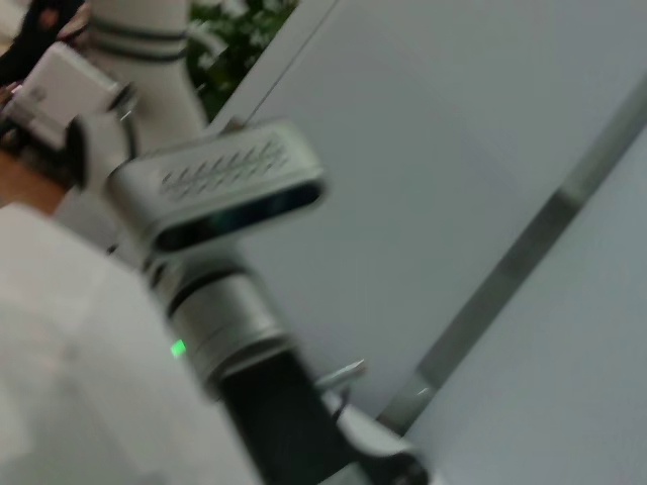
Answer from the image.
the point at [628, 62] z distance from camera = 33 inches.
camera range to the point at [556, 365] = 32 inches.
farther item, the point at [197, 323] vs the point at [596, 203] = The point at [596, 203].
the point at [429, 173] z distance from camera = 33 inches.
the point at [493, 297] distance from lens = 36 inches.
estimated 3D distance, the point at [556, 365] to the point at [429, 173] = 12 inches.
